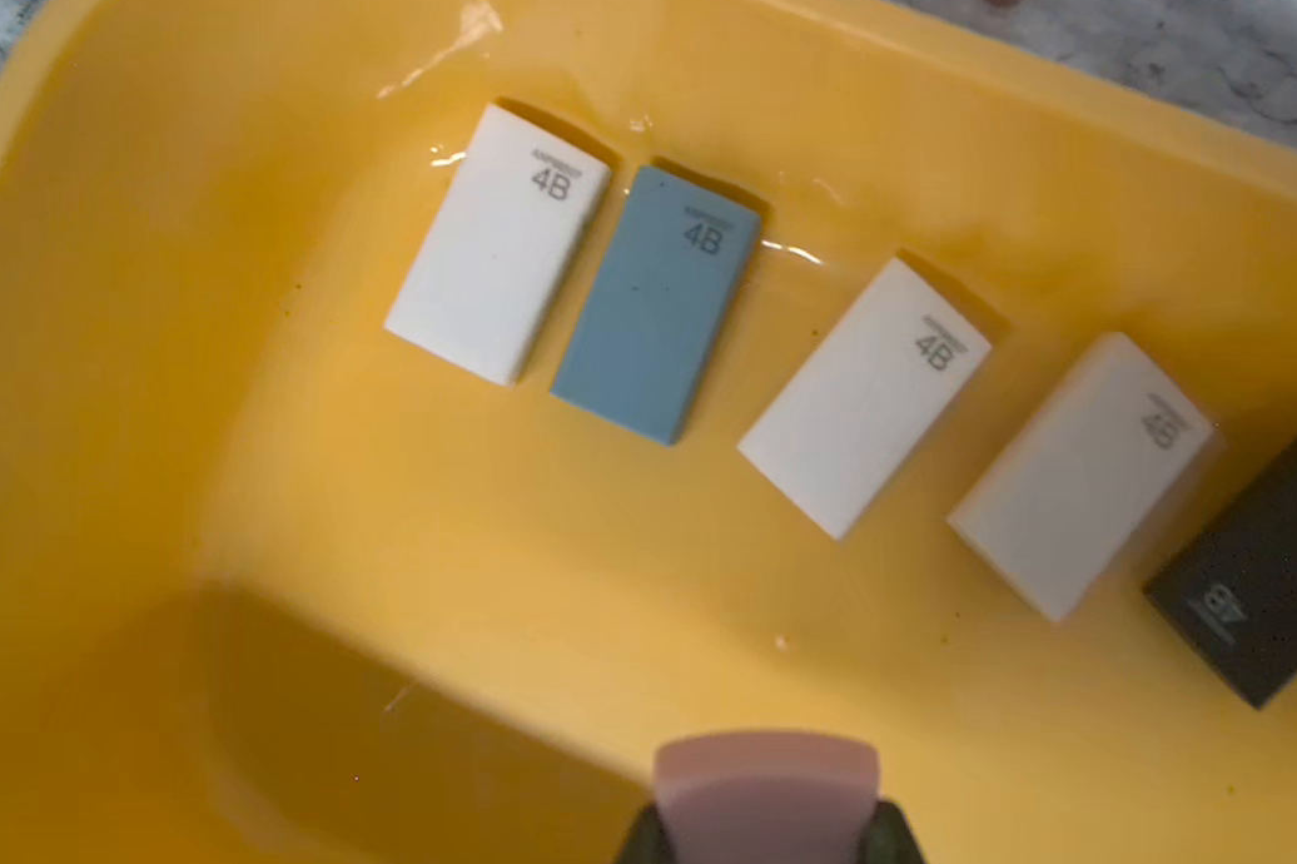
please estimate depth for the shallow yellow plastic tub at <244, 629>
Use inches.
approximately 6.5 inches
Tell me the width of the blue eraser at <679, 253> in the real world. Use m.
approximately 0.024 meters
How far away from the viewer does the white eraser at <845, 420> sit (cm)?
approximately 15.3 centimeters
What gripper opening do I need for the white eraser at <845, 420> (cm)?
approximately 2.4 centimeters
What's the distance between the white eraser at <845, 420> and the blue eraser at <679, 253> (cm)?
approximately 4.2 centimeters
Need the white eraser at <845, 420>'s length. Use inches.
approximately 1.7 inches
